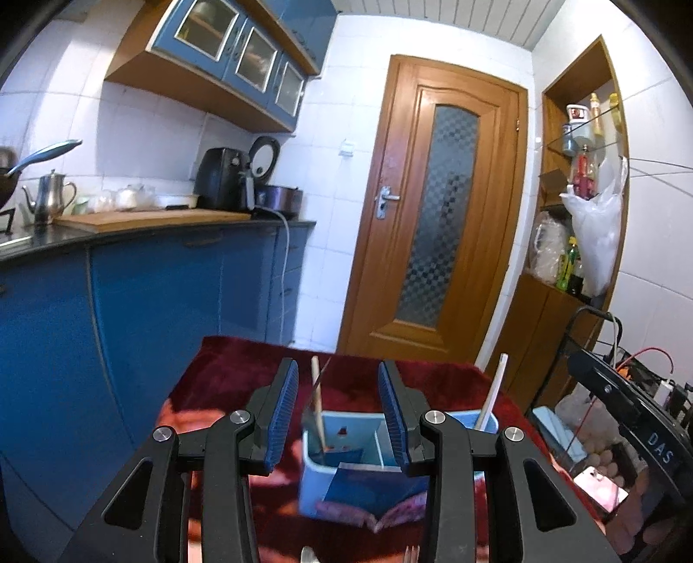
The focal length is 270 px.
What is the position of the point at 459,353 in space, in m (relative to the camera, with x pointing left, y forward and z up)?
(-0.709, 1.460, -0.340)

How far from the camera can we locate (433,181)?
1.27 m

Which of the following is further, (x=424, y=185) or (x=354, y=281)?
(x=354, y=281)

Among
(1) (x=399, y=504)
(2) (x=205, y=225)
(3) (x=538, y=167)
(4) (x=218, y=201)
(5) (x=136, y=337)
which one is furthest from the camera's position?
(3) (x=538, y=167)

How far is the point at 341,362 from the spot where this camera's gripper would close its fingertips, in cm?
36.6

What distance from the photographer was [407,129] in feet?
3.98

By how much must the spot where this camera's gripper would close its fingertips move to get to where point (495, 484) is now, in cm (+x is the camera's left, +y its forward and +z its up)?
(-4.6, -7.6, -2.1)

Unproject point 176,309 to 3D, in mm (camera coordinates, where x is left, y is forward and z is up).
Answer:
(453, 640, -37)

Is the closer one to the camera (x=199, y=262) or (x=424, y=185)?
(x=199, y=262)

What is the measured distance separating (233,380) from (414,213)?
4.082 ft

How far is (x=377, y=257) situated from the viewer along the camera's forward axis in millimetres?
1438

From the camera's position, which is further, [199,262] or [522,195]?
[522,195]

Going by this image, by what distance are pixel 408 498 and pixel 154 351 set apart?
684 mm

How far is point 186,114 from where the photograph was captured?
0.87 m

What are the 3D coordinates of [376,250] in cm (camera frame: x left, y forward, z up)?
(-19.4, 142.9, 24.7)

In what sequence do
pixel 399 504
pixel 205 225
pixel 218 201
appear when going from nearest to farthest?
1. pixel 399 504
2. pixel 205 225
3. pixel 218 201

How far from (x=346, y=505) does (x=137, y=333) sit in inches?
23.89

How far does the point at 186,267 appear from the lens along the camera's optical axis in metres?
0.64

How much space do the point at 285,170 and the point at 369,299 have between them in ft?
2.99

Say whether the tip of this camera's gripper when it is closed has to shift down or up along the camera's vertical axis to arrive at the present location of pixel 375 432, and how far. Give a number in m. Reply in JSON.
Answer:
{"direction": "down", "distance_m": 0.090}

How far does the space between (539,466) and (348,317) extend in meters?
1.52

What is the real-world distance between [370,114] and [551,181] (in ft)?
3.35

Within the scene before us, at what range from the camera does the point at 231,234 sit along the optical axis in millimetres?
815

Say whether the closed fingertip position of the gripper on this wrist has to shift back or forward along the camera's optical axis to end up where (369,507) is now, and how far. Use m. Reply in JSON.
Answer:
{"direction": "forward", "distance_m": 0.038}

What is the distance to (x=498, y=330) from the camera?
133.3 cm

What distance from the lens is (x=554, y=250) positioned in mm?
929

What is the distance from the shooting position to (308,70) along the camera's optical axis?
3.808 feet
